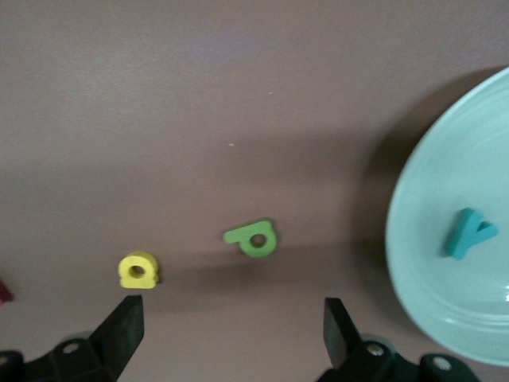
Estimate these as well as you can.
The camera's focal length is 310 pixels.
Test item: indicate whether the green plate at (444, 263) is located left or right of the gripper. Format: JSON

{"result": "right"}

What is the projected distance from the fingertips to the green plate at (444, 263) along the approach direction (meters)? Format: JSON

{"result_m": 0.044}

